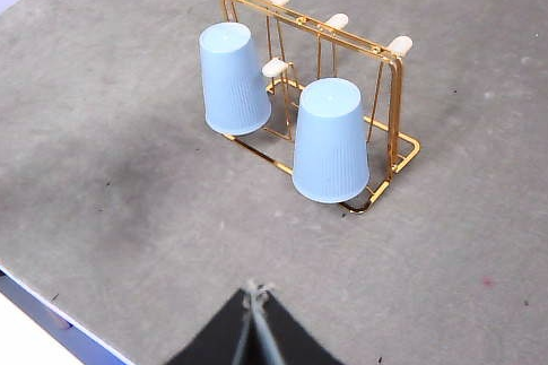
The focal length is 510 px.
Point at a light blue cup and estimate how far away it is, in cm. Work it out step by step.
Location: (237, 102)
Endpoints: (229, 23), (240, 133)
Size in the image = √((240 - 229)² + (133 - 23)²) = 111 px
Real size ≈ 11.6 cm
Depth = focal length · real size / size in the image = 510 · 11.6 / 111 = 53.3 cm
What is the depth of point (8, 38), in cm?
86.1
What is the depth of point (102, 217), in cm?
61.1
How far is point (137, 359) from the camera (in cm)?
49.9
